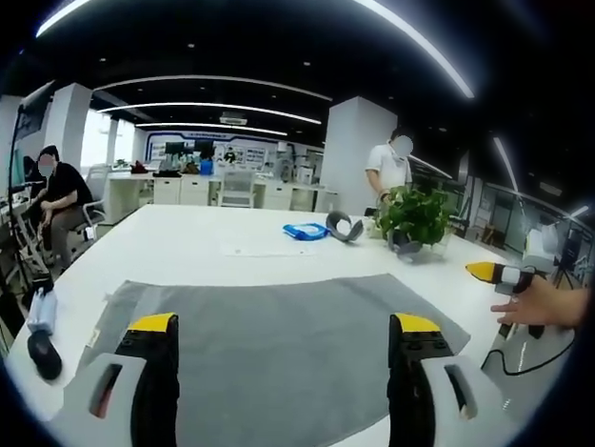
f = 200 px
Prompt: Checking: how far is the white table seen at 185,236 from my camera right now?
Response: 2.0 feet.

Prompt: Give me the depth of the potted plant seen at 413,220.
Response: 2.4 feet.

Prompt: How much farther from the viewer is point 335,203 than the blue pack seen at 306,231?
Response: 9.5 feet.

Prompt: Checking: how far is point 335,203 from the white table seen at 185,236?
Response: 10.9 feet.

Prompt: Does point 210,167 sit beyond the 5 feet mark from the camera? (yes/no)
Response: Yes.

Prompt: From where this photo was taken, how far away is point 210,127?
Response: 17.7 feet.

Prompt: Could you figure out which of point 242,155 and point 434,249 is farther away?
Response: Point 242,155.

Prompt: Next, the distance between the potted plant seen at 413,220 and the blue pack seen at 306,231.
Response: 1.5 feet.

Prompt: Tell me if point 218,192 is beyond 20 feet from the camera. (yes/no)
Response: No.

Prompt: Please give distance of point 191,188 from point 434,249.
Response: 9.1 feet.

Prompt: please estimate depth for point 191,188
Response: 8.1 feet.

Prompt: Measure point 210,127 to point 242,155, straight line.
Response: 4.8 feet.

